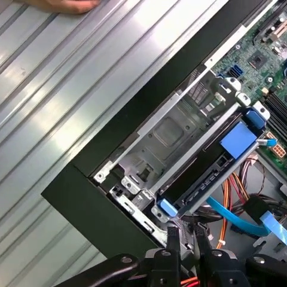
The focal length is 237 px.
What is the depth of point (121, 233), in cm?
18.6
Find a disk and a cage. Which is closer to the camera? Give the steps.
Disk: pixel (204, 178), depth ≈ 20.6 cm
Cage: pixel (160, 134), depth ≈ 35.6 cm
Compare the depths: 20.6 < 35.6
Closer to the camera: disk
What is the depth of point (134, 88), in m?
0.357
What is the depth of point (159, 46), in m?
0.356
